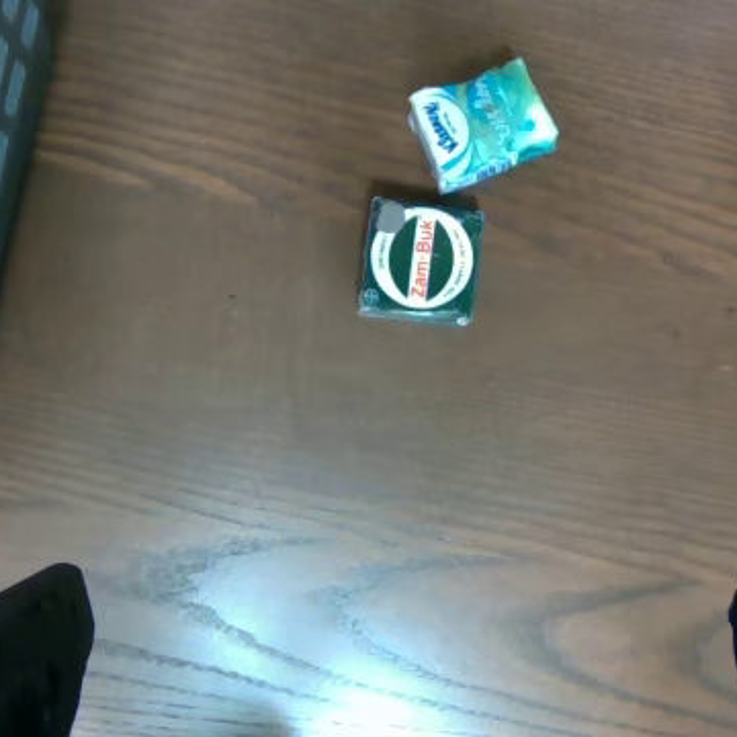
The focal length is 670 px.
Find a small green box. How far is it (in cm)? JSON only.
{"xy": [426, 236], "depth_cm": 36.3}
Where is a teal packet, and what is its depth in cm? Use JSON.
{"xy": [480, 121], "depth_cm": 35.8}
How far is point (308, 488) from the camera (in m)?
0.372
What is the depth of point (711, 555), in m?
0.391
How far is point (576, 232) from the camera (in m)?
0.397
